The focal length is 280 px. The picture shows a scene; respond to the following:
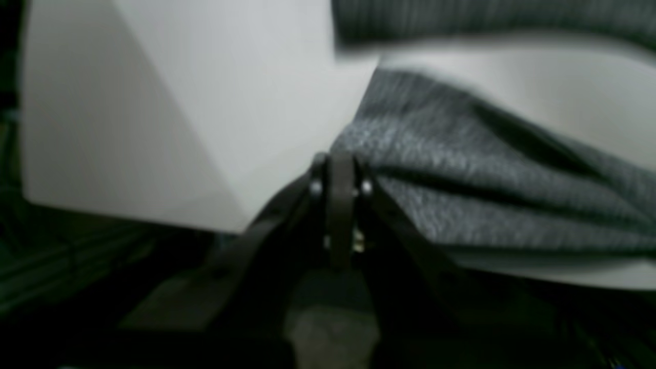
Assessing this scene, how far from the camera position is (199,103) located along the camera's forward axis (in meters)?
0.160

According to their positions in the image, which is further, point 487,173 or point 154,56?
point 154,56

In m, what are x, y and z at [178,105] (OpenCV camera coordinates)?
(-0.090, -0.048, 0.162)

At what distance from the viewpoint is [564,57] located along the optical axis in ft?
0.420

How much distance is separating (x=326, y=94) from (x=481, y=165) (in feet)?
0.277

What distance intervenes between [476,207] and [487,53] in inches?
2.92

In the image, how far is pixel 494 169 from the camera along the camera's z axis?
0.132 meters

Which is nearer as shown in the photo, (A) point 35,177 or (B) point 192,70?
(B) point 192,70

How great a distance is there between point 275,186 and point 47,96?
16.4 centimetres

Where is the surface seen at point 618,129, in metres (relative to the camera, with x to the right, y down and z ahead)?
(0.132, -0.027, 0.127)

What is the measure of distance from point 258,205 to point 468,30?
0.465 feet

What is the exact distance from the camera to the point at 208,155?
16.4 centimetres

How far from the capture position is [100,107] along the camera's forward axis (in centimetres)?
17.2

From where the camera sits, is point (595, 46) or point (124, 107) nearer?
point (595, 46)

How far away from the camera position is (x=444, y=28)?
132 mm

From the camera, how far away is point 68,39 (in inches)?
6.59

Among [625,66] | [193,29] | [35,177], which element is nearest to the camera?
[625,66]

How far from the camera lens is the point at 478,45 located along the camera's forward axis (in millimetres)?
133

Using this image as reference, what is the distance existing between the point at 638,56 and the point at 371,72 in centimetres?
12.0

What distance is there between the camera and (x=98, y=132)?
0.574 feet

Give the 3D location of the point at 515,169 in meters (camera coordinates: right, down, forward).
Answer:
(0.086, -0.008, 0.131)

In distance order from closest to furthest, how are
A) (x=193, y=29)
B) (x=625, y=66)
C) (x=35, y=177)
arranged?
(x=625, y=66) → (x=193, y=29) → (x=35, y=177)

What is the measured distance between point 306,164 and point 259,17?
0.080 meters
